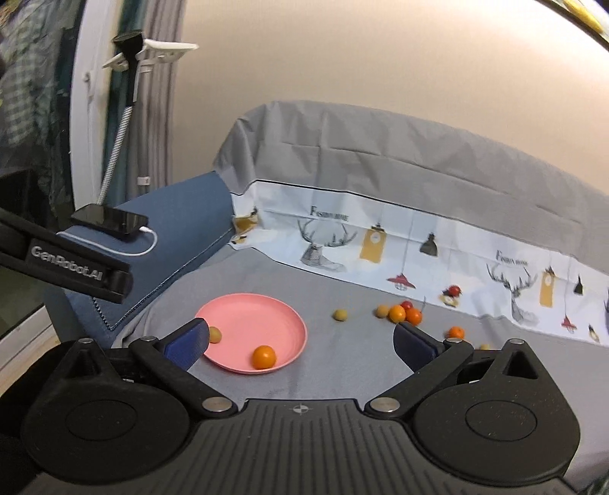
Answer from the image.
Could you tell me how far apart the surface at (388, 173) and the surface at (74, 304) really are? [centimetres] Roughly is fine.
~80 cm
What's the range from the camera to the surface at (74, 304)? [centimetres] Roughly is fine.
~31 cm
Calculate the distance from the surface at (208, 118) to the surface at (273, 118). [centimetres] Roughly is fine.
~39 cm
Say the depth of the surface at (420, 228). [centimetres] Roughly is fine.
~79 cm
